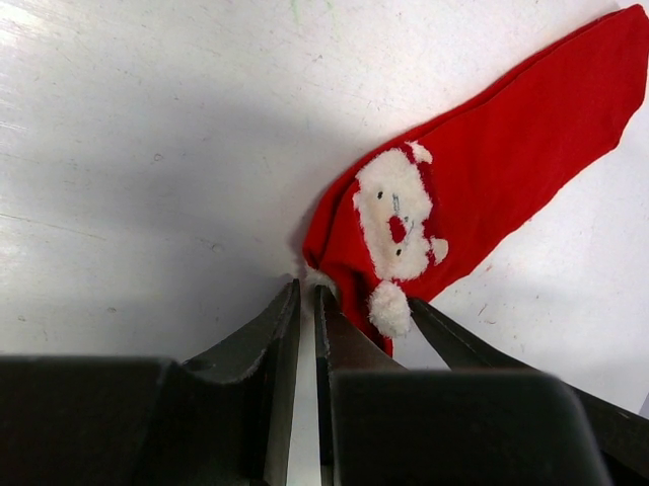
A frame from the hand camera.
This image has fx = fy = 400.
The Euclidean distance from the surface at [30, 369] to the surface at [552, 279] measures 305 mm.
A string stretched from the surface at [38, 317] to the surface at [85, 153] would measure 48 mm.
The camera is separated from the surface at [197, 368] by 72 mm.
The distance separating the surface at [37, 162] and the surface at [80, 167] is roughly 10 mm.
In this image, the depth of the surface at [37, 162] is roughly 100 mm.
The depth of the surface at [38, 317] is 111 mm.
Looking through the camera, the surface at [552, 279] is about 276 mm away.
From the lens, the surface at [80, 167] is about 105 mm away.
